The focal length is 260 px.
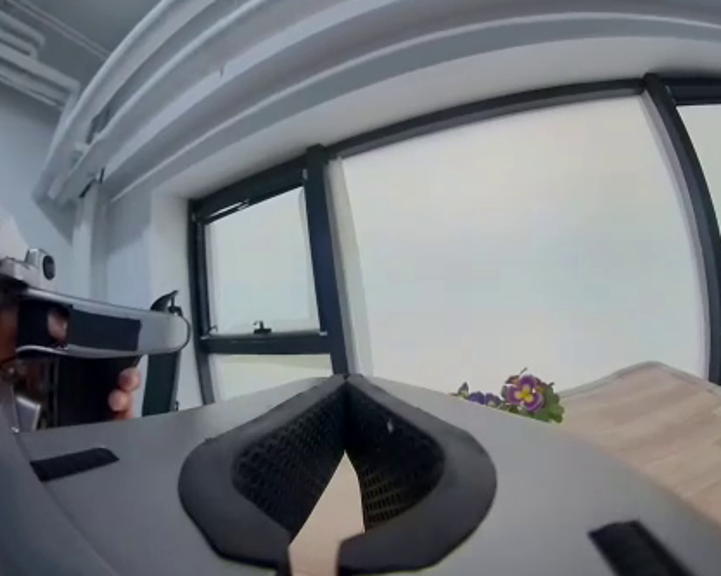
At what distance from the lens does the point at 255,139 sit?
0.953 meters

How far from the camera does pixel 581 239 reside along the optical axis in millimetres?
856

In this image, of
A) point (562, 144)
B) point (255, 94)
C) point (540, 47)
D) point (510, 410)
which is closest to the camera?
point (510, 410)

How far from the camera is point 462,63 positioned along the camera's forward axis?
2.199 feet

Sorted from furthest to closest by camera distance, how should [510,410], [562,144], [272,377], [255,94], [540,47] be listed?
[272,377] → [255,94] → [562,144] → [540,47] → [510,410]

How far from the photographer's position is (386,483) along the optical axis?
0.085m

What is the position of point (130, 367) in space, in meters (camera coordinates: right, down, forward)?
(-0.158, 0.062, 0.144)

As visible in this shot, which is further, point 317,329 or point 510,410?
point 317,329

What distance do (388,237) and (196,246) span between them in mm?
1160

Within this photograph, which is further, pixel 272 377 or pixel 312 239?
pixel 272 377

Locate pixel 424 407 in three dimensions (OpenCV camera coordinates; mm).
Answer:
(22, 41, 87)

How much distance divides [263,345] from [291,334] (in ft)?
0.605

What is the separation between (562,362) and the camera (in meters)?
0.900

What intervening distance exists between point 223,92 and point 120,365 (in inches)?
49.68

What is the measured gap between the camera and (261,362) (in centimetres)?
131.5

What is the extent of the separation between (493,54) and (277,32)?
2.464 feet

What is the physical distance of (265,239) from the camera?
129.2 cm

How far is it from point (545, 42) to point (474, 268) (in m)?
0.882

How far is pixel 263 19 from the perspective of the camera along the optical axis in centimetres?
55.1

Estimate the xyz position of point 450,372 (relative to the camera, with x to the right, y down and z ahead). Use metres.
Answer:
(0.369, 0.353, 1.051)

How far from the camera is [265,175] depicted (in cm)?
124.1

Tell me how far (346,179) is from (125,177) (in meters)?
1.554
